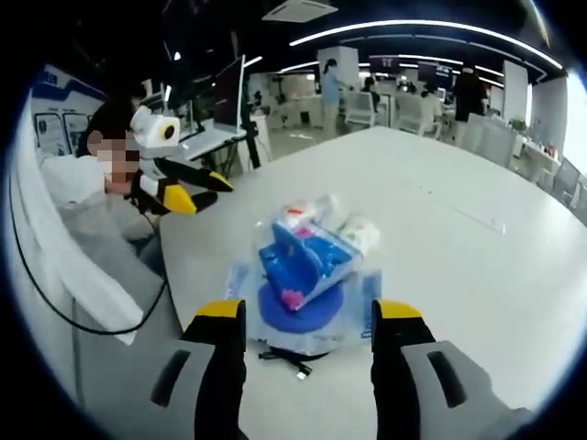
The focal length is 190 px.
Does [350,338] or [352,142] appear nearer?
[350,338]

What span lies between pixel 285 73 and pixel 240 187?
516.8cm

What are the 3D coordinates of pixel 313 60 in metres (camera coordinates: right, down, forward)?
(0.258, -4.088, 3.988)

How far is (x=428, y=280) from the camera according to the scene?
246mm

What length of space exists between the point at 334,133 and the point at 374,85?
1242 mm

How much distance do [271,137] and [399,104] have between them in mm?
2648

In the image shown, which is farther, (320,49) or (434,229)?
(320,49)

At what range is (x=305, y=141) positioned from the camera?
10.952 feet

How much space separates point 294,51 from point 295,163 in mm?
5352

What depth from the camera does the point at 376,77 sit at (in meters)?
2.629

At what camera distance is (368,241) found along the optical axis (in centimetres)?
26.7

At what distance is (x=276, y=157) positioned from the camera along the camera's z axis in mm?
2836

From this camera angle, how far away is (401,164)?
572 mm

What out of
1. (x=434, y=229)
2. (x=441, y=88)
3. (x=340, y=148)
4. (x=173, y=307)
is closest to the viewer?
(x=173, y=307)

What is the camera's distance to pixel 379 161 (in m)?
0.599

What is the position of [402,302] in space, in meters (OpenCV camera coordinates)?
(0.140, 0.125, 0.229)

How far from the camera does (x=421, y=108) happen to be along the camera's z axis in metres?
1.854
